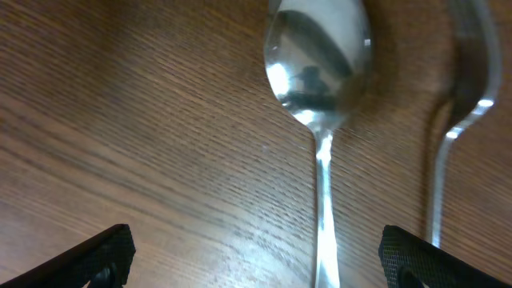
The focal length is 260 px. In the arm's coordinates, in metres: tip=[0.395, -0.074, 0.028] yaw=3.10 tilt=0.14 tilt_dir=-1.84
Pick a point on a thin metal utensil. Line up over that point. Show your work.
Thin metal utensil: at (478, 80)
Going straight down, the gripper lands at: (251, 190)
Error right in the picture ≈ 0.101 m
Error up in the picture ≈ 0.054 m
Picture right, in the arm's axes = (cos(yaw), sin(yaw)) = (cos(3.10), sin(3.10)) = (-0.999, 0.042)
Picture up, in the arm's axes = (-sin(yaw), cos(yaw)) = (-0.042, -0.999)
Move = error right × picture right + error up × picture up = 0.101 × (-0.999, 0.042) + 0.054 × (-0.042, -0.999) = (-0.103, -0.050) m
New position = tip + move = (0.395, -0.074) + (-0.103, -0.050) = (0.292, -0.124) m
Length of the move = √((-0.103)² + (-0.050)²) = 0.114 m
Lined up before the move (within 0.02 m)? 0.114 ≥ 0.02, so no
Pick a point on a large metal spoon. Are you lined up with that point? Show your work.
Large metal spoon: at (317, 41)
Going straight down, the gripper lands at: (251, 190)
Error right in the picture ≈ 0.026 m
Error up in the picture ≈ 0.070 m
Picture right, in the arm's axes = (cos(yaw), sin(yaw)) = (cos(3.10), sin(3.10)) = (-0.999, 0.042)
Picture up, in the arm's axes = (-sin(yaw), cos(yaw)) = (-0.042, -0.999)
Move = error right × picture right + error up × picture up = 0.026 × (-0.999, 0.042) + 0.070 × (-0.042, -0.999) = (-0.029, -0.069) m
New position = tip + move = (0.395, -0.074) + (-0.029, -0.069) = (0.366, -0.143) m
Length of the move = √((-0.029)² + (-0.069)²) = 0.075 m
Lined up (within 0.02 m)? 0.075 ≥ 0.02, so no
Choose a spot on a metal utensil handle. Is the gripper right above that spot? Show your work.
Metal utensil handle: at (328, 276)
Going straight down, the gripper lands at: (251, 190)
Error right in the picture ≈ 0.044 m
Error up in the picture ≈ -0.055 m
Picture right, in the arm's axes = (cos(yaw), sin(yaw)) = (cos(3.10), sin(3.10)) = (-0.999, 0.042)
Picture up, in the arm's axes = (-sin(yaw), cos(yaw)) = (-0.042, -0.999)
Move = error right × picture right + error up × picture up = 0.044 × (-0.999, 0.042) + (-0.055) × (-0.042, -0.999) = (-0.042, 0.057) m
New position = tip + move = (0.395, -0.074) + (-0.042, 0.057) = (0.353, -0.017) m
Length of the move = √((-0.042)² + 0.057²) = 0.071 m
Lined up (within 0.02 m)? 0.071 ≥ 0.02, so no
